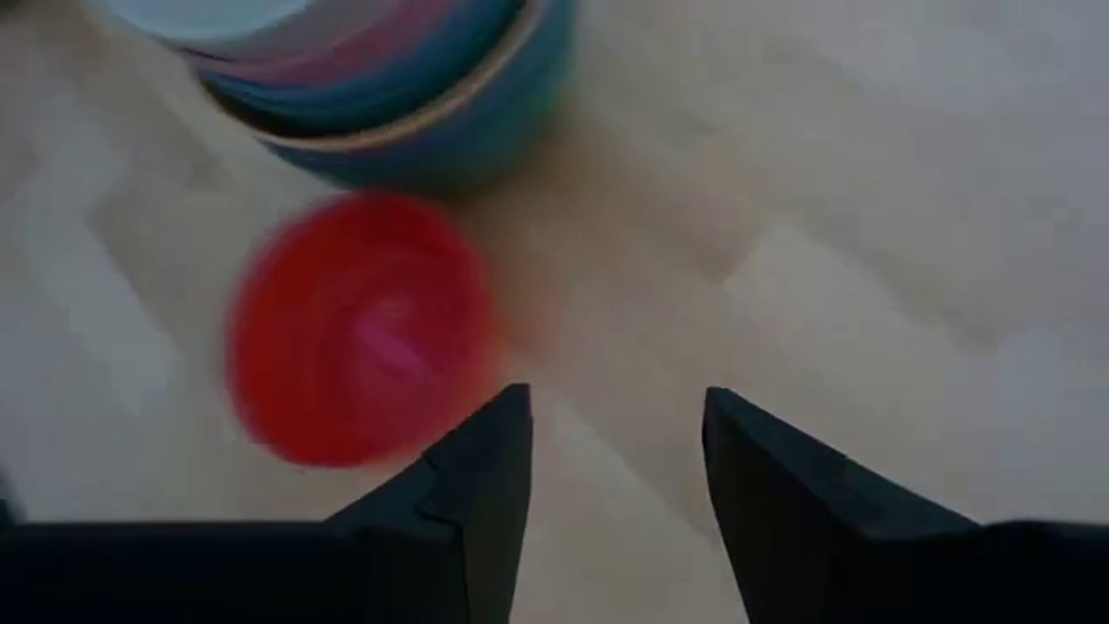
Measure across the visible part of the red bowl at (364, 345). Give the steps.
Real size ≈ 12.0 cm
Edge pixels: (227, 355), (491, 302)
Size in the image = √((491 − 227)² + (355 − 302)²) = 269 px
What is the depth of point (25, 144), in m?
0.376
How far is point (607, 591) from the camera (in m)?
0.232
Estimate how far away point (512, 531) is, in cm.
8.5
